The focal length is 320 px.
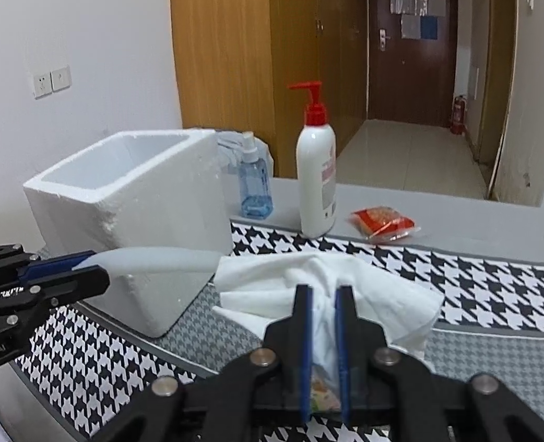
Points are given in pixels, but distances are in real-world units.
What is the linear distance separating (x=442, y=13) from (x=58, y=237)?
12.669 feet

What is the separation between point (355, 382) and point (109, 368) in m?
0.30

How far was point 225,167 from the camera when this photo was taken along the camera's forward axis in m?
1.34

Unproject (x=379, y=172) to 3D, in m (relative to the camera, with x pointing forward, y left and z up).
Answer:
(2.347, -0.819, 0.373)

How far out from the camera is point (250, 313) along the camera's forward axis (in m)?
0.14

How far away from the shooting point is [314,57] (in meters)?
1.79

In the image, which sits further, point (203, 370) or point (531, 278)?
point (531, 278)

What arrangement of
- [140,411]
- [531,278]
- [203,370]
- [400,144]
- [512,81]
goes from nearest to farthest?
1. [140,411]
2. [203,370]
3. [531,278]
4. [512,81]
5. [400,144]

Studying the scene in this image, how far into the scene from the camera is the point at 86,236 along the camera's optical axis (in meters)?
0.25

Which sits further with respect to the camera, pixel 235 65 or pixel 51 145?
pixel 235 65

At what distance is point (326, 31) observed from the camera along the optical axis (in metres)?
1.91

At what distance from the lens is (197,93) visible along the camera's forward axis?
1.59 m

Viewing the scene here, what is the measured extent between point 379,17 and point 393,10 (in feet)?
0.62

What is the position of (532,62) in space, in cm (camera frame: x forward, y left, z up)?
(104.9, -126.4, 80.0)

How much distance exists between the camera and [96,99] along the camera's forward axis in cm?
117.6

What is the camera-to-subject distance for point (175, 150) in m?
0.30

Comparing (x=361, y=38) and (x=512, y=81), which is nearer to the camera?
(x=512, y=81)

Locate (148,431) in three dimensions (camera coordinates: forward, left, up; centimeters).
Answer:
(5.6, 2.9, -4.6)

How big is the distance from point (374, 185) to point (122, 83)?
5.666ft

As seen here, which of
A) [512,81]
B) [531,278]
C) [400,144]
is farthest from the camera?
[400,144]

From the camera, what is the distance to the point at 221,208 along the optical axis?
1.239ft

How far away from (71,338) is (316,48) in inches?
78.51

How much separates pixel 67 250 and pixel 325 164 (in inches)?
12.40
